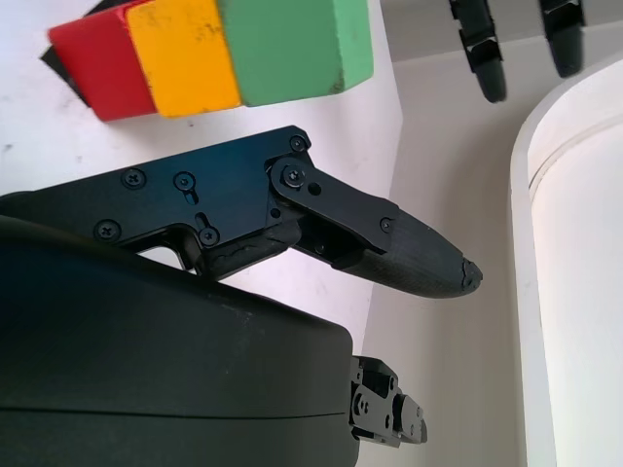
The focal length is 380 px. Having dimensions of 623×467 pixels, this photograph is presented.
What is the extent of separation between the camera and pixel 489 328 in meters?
0.97

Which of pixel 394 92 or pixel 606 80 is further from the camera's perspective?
pixel 606 80

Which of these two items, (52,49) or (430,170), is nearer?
(52,49)

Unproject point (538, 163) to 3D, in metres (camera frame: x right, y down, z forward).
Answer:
(0.729, -0.235, 1.265)

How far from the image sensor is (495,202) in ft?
4.00

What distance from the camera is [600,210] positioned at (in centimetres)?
108.3

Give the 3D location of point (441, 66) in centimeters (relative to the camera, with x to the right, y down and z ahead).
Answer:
(60.0, -82.8, 187.5)

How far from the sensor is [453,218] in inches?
48.74

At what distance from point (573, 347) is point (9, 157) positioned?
1061 mm

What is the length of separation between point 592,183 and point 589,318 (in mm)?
472

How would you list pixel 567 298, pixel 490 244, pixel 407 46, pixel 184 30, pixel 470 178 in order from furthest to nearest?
pixel 407 46
pixel 470 178
pixel 490 244
pixel 567 298
pixel 184 30

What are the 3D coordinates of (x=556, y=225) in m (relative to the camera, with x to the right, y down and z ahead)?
(0.695, -0.027, 1.115)

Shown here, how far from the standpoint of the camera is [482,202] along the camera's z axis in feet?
4.06

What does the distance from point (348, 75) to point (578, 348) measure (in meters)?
0.98

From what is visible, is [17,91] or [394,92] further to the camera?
[394,92]

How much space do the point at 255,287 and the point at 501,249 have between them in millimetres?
932

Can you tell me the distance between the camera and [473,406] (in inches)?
33.93

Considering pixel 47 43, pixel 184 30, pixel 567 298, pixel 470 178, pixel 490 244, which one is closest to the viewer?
pixel 184 30

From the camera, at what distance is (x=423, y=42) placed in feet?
7.09

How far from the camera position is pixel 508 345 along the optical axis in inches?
36.26

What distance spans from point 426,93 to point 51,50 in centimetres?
178.2

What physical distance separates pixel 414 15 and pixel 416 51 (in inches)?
18.44

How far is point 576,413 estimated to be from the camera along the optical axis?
2.620ft
